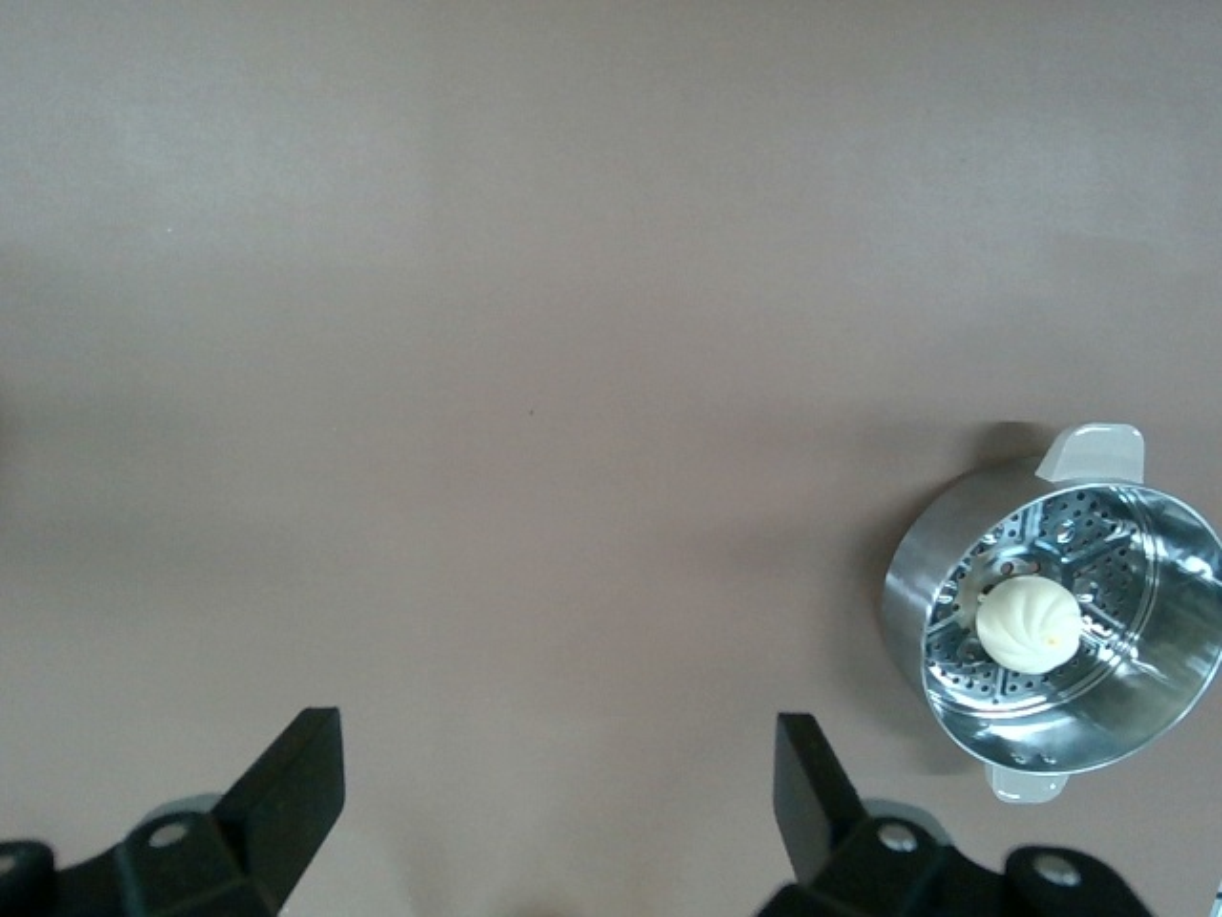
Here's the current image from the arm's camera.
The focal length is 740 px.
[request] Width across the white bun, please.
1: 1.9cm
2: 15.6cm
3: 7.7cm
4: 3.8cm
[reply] 3: 7.7cm
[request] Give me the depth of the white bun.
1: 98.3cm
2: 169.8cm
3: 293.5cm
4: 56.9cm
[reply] 4: 56.9cm
